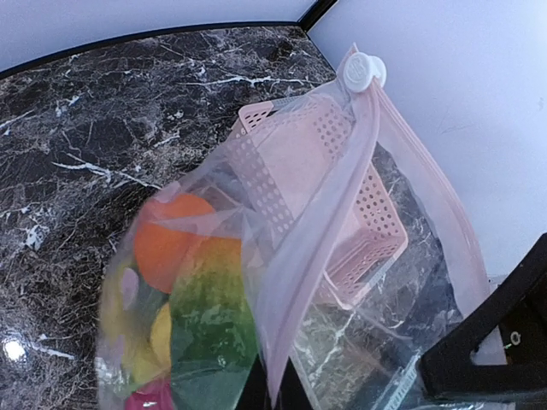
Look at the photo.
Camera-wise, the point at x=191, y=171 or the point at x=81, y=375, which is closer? The point at x=81, y=375.
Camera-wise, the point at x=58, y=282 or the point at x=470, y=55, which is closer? The point at x=58, y=282.
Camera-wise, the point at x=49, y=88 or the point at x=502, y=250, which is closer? The point at x=49, y=88.
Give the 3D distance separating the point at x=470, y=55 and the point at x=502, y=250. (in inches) 19.7 inches.
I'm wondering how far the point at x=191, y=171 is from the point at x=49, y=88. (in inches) 9.7 inches.
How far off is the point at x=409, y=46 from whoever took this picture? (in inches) 22.5 inches.
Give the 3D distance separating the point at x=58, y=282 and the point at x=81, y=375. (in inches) 4.2 inches.
